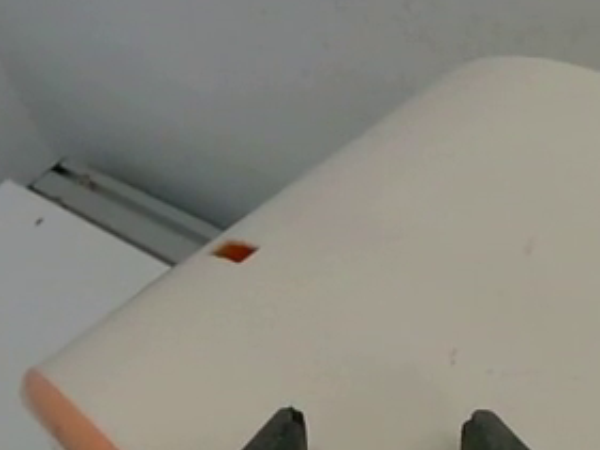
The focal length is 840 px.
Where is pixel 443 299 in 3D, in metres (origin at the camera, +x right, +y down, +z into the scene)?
(0.034, 0.017, 0.194)

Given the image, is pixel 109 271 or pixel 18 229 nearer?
pixel 109 271

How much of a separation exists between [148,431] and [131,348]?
2.8 centimetres

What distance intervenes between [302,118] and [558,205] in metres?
0.294

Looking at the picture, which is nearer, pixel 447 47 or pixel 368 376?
pixel 368 376

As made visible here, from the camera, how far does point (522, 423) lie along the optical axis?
0.558 ft

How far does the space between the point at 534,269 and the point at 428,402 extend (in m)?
0.044

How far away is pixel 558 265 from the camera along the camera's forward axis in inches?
7.68

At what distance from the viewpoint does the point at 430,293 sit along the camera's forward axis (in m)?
0.196

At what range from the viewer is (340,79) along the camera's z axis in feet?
1.457

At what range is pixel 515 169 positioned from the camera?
0.723 feet

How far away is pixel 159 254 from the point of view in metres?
0.597

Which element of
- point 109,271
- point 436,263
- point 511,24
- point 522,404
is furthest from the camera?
point 109,271

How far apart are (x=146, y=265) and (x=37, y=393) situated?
384 mm

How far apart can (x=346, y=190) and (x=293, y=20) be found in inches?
8.95

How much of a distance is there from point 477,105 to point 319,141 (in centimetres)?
24.7

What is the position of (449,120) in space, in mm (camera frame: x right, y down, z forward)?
(44, -30, 247)

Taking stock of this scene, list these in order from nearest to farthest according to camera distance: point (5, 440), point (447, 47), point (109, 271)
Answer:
point (447, 47) < point (5, 440) < point (109, 271)

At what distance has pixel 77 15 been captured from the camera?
1.964ft

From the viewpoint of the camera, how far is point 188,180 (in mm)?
637

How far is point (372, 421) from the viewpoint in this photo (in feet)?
0.573

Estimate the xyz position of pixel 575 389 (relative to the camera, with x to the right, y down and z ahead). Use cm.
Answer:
(5.9, 3.5, 17.4)

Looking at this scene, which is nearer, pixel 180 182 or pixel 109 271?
pixel 109 271
